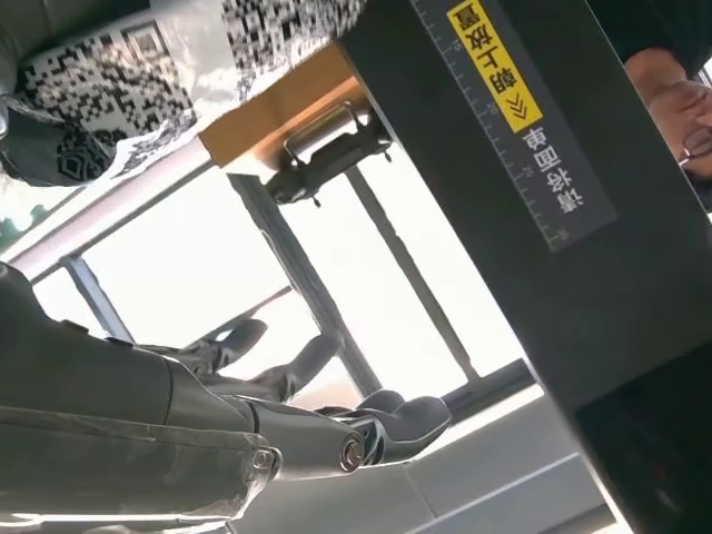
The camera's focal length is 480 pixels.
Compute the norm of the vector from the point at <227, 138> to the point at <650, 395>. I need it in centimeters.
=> 46.2
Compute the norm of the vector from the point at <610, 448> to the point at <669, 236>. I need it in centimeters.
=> 18.8
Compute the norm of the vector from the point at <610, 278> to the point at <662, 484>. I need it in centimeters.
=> 19.4
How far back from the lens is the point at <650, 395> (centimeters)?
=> 41.9
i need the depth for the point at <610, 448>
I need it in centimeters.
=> 42.9
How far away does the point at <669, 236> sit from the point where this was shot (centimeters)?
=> 39.4
